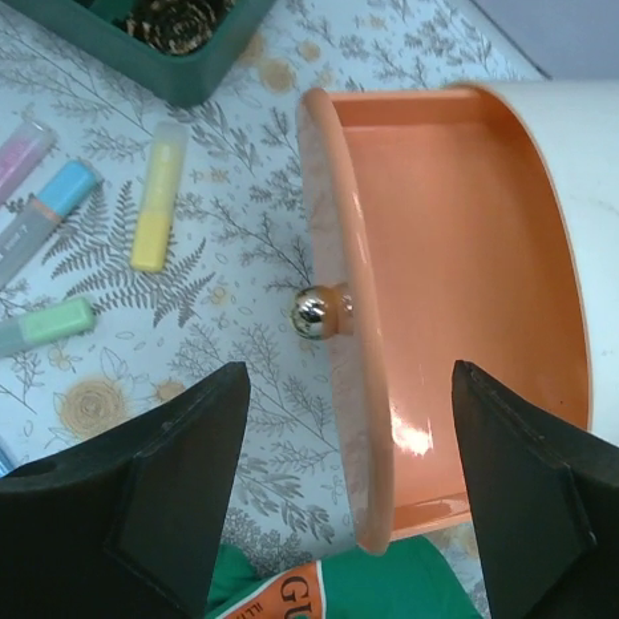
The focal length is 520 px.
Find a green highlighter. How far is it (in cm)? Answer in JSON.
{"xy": [17, 334], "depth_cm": 35.6}
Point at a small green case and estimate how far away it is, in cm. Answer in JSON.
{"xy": [80, 11], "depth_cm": 32.7}
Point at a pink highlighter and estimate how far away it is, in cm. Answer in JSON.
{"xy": [27, 146], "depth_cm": 37.8}
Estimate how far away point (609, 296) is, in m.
0.19
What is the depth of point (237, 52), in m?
0.41
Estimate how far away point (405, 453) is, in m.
0.23
